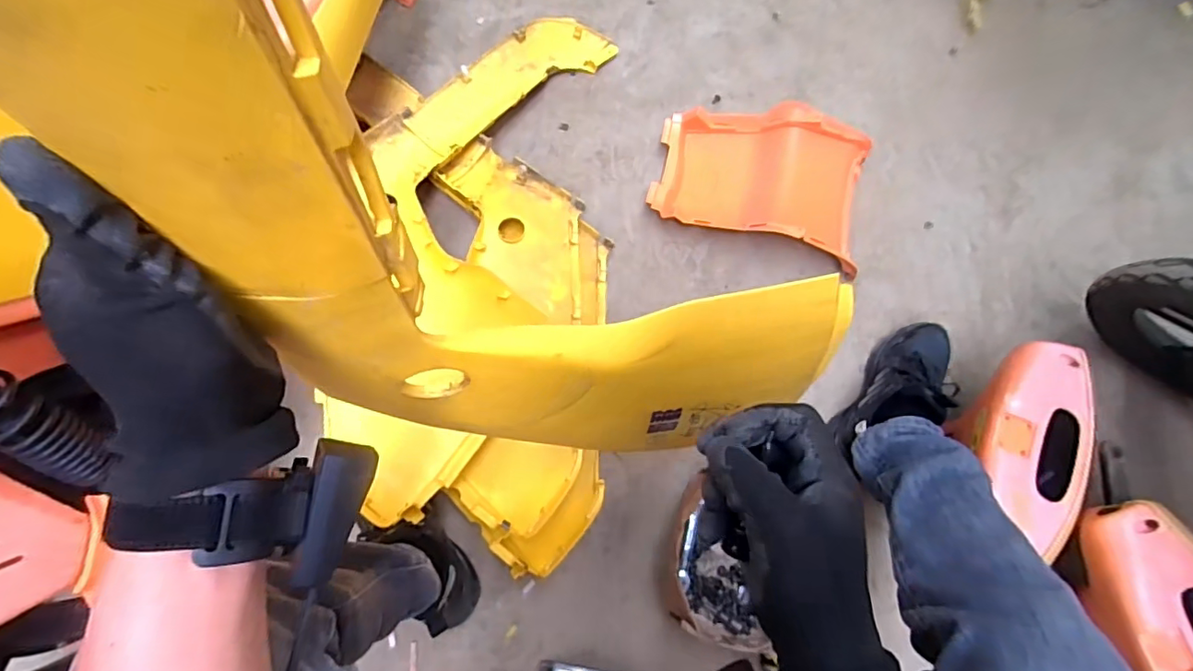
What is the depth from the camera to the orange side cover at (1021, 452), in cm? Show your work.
Edge pixels: (1050, 342), (1050, 564)
Physical span across the view ≈ 29.2 cm
Span in pixels = 564 - 342 = 222 px
Focal length ≈ 540 px
Depth = focal length · physical span / span in pixels = 540 · 29.2 / 222 = 71.0 cm
